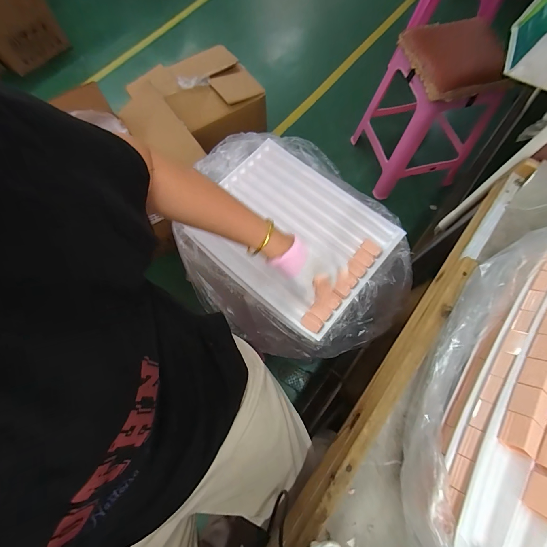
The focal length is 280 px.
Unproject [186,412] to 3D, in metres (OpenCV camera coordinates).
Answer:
(-0.091, 0.145, 0.294)

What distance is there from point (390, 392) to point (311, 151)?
0.66m

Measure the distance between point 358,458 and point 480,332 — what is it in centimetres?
21.5

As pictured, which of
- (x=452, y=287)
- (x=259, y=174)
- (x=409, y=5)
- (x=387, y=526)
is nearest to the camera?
(x=387, y=526)

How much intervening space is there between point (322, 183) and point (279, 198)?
0.358 ft

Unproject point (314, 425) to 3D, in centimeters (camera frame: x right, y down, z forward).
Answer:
(12.0, 44.0, 81.6)

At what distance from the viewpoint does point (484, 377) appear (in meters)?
0.32

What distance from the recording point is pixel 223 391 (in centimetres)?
36.6

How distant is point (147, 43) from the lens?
1.64 meters

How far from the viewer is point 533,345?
299mm

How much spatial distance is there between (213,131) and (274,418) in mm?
963

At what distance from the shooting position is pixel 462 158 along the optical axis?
3.704ft

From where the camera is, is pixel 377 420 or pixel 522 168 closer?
pixel 377 420

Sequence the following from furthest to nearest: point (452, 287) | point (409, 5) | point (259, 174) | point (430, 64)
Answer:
point (409, 5) → point (430, 64) → point (259, 174) → point (452, 287)

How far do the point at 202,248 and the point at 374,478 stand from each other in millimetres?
507

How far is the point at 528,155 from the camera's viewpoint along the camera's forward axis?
1.570ft

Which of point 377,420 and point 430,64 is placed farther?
point 430,64

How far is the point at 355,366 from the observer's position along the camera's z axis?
871 mm

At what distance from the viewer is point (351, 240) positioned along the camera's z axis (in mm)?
610

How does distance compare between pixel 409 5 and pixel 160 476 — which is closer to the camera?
pixel 160 476

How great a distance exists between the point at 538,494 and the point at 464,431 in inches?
2.54

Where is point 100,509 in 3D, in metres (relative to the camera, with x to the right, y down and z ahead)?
(-0.145, 0.199, 0.237)

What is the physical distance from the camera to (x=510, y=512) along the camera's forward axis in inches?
10.09
